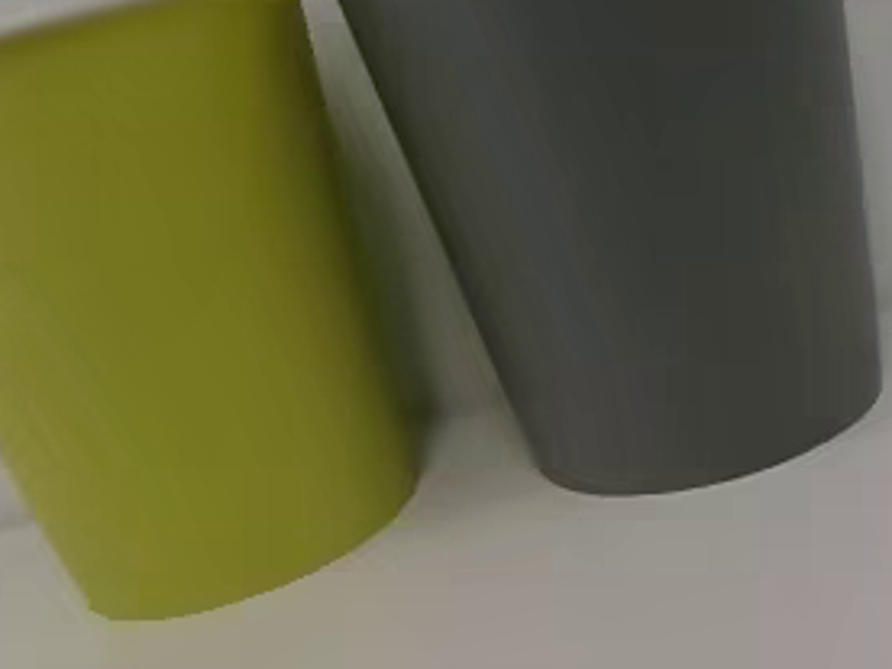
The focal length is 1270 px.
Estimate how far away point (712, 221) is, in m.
0.459
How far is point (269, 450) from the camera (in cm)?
50.4
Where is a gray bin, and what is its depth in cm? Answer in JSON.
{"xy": [638, 134], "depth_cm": 44.2}
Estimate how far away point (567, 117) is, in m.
0.440
